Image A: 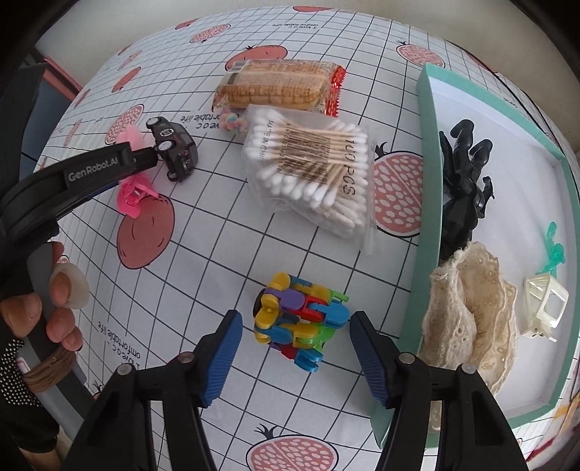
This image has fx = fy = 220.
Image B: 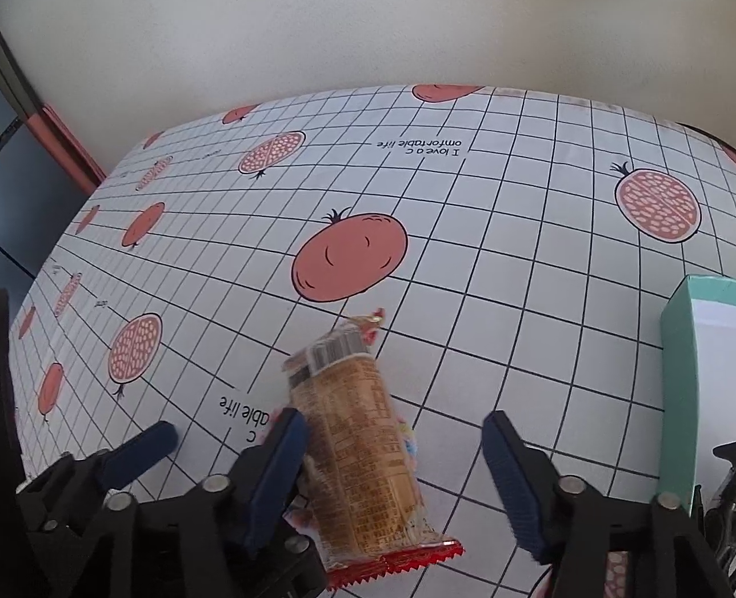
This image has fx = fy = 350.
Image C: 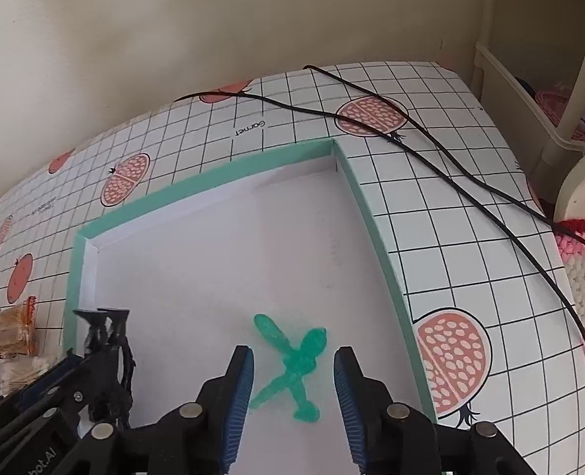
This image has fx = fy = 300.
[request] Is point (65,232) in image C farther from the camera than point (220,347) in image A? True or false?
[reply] true
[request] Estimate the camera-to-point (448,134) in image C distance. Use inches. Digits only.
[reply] 9.1
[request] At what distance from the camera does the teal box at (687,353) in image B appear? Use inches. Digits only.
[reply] 3.6
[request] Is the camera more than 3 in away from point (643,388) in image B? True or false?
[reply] true
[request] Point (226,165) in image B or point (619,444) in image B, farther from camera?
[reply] point (226,165) in image B
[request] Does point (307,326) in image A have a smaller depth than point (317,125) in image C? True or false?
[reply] true
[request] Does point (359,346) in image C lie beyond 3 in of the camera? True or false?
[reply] true
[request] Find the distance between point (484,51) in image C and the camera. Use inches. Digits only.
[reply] 11.3
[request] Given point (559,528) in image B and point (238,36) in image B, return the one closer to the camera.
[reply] point (559,528) in image B
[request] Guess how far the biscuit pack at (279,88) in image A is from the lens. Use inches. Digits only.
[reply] 4.8
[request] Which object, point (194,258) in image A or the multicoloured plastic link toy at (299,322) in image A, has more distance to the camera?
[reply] point (194,258) in image A
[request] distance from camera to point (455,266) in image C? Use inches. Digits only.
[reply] 6.8
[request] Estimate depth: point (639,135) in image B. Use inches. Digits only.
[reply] 7.5
